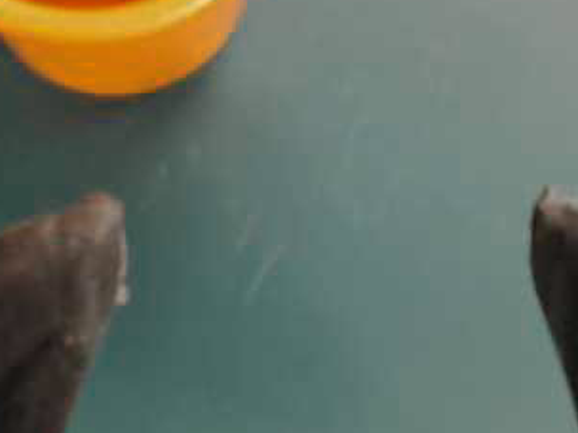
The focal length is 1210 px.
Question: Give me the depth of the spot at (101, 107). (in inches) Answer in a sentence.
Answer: Looking through the camera, the spot at (101, 107) is about 7.7 in away.

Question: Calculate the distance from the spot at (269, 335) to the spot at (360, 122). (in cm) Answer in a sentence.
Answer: The 3D distance between the spot at (269, 335) and the spot at (360, 122) comes to 3.8 cm.

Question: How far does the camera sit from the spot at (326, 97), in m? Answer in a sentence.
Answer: In this image, the depth of the spot at (326, 97) is roughly 0.199 m.

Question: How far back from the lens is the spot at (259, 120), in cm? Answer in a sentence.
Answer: The range from the camera to the spot at (259, 120) is 19.8 cm.

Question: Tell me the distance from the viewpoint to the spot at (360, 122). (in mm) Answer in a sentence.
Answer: Relative to the camera, the spot at (360, 122) sits at a depth of 199 mm.

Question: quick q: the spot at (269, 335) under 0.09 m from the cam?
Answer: No.

